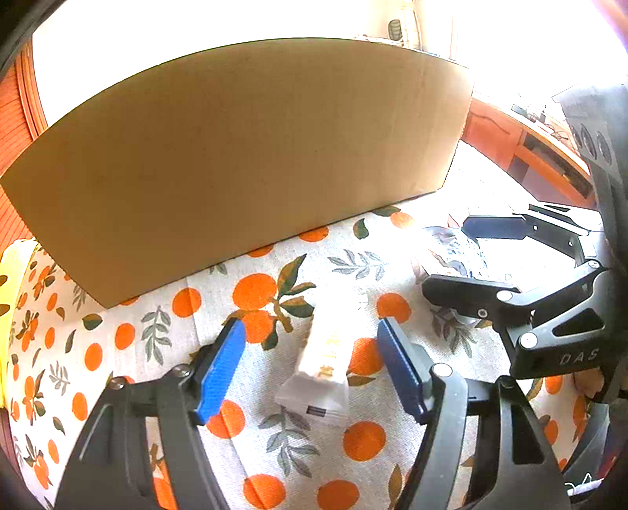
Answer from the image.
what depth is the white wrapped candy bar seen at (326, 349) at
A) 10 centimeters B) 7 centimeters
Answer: A
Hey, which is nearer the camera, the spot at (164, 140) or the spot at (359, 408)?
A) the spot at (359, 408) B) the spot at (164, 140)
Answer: B
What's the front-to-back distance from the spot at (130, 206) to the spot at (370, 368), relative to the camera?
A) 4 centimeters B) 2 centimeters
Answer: B
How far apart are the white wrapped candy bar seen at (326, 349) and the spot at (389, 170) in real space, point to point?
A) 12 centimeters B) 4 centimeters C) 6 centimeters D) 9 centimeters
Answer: A
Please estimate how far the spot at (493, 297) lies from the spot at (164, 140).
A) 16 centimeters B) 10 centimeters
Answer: A
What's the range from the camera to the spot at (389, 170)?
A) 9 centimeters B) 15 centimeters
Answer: B
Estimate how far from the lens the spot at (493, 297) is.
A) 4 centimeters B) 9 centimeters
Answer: B
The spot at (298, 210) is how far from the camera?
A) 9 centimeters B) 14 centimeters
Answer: B
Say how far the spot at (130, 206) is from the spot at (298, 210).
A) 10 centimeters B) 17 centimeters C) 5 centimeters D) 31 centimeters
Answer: A
